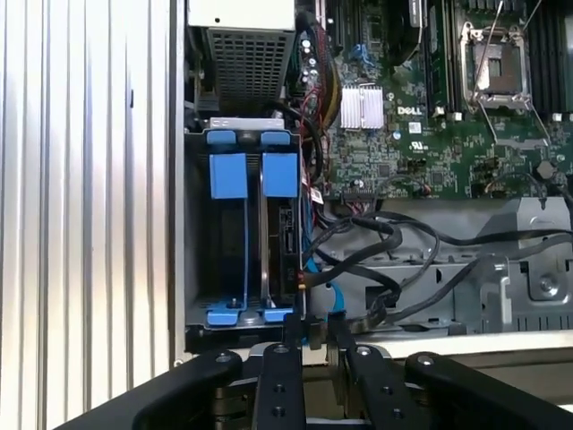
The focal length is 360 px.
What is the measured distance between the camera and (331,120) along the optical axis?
0.988ft

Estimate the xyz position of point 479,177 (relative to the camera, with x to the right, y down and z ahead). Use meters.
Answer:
(0.208, -0.045, 0.378)

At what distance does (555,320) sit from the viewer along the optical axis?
0.941 ft

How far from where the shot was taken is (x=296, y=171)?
21.3 centimetres

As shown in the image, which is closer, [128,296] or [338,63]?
[128,296]

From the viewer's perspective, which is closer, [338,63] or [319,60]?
[319,60]

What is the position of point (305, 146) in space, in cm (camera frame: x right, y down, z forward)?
(1.7, -6.3, 30.5)

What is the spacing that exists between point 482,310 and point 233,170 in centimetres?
19.3

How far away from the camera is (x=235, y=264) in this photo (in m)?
0.344

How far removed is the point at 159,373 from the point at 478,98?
0.426m

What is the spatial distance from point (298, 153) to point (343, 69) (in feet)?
0.634

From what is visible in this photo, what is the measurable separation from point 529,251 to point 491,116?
0.196 meters

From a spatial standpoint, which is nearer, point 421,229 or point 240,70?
point 240,70

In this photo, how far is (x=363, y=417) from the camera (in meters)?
0.088

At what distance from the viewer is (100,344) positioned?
0.325 m

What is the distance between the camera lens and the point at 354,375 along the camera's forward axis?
0.103 m

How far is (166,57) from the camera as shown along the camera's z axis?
1.179ft
